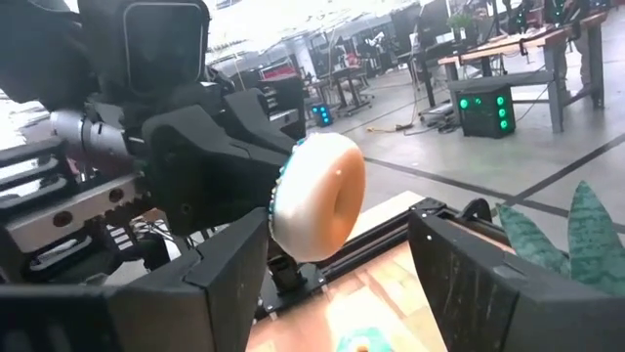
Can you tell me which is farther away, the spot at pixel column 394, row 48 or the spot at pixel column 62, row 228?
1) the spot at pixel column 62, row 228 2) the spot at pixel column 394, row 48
2
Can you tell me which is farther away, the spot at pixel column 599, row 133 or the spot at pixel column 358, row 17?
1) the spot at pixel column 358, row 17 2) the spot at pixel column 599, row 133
1
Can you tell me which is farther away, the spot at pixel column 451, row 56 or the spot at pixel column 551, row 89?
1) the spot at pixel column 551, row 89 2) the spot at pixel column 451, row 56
2
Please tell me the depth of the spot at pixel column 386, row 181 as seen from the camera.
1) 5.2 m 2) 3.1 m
2
